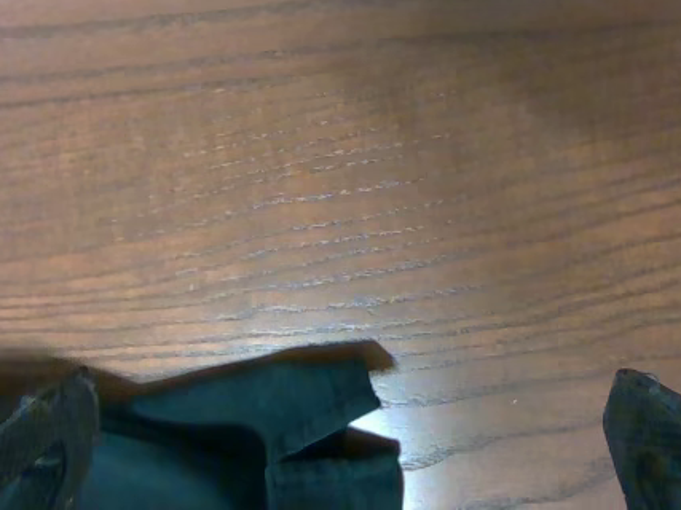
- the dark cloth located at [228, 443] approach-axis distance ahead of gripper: 3.3 inches.
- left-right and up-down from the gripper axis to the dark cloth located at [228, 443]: Left 2.0 inches; down 4.0 inches.
